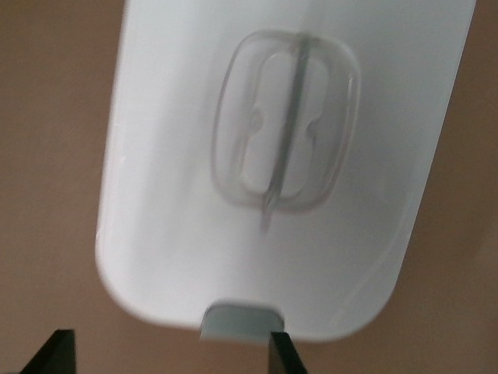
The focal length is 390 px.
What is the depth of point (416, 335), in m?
0.485
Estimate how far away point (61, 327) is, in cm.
40.1
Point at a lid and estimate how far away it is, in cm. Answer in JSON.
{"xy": [294, 256], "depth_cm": 29.2}
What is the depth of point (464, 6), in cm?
27.3
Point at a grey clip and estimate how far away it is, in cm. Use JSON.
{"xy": [243, 320], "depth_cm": 29.6}
